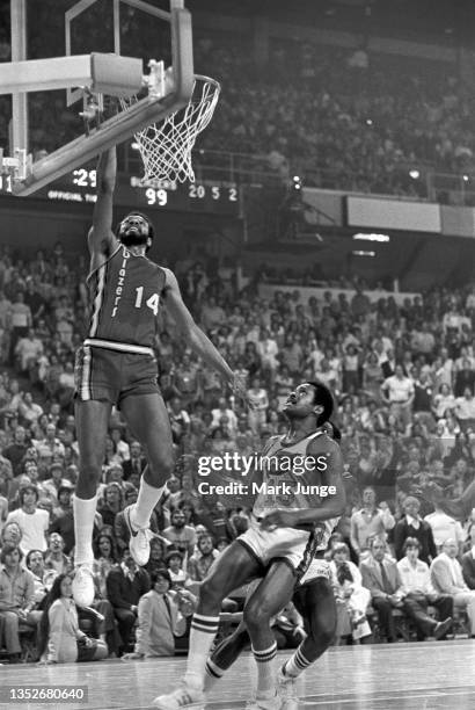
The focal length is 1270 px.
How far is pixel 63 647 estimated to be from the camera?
13.3 meters

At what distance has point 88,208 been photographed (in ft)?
84.5

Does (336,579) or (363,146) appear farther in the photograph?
(363,146)

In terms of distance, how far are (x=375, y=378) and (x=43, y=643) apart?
12224mm

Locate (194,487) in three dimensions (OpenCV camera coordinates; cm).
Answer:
(-57, 173, 1658)

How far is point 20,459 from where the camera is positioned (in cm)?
1716

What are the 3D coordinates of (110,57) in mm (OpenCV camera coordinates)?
(-738, -1728, 7379)

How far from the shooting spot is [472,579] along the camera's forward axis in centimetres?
1658

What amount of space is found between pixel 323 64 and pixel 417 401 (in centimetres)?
1300

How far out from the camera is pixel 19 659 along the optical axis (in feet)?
45.0

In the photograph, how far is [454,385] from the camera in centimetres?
2481

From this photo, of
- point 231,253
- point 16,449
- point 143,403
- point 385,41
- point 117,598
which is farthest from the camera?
point 385,41

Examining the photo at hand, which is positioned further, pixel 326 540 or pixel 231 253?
pixel 231 253

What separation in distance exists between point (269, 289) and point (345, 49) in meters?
8.83

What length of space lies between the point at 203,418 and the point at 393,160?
12157 millimetres

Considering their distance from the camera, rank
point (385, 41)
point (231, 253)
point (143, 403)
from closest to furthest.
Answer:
point (143, 403), point (231, 253), point (385, 41)

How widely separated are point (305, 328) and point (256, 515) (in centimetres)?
1755

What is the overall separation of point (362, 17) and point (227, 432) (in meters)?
18.7

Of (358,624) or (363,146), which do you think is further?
(363,146)

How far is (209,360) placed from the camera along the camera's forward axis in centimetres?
814

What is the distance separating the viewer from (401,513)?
669 inches

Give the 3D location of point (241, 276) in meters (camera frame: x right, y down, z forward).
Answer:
(0.09, -1.76, 28.59)

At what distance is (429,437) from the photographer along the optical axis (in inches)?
781
